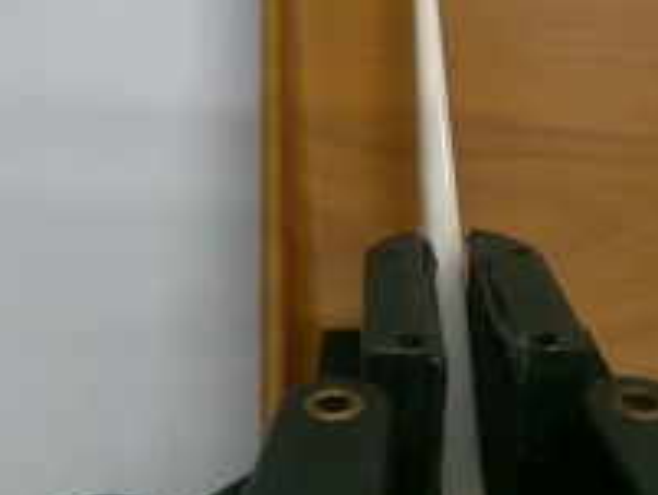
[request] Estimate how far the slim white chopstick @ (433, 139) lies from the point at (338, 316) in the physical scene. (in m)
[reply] 0.040 meters
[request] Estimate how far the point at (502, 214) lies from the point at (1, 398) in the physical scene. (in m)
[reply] 0.087 meters
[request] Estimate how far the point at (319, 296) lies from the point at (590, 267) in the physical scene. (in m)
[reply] 0.050 meters
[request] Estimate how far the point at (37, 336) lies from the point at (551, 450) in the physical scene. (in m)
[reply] 0.077 meters
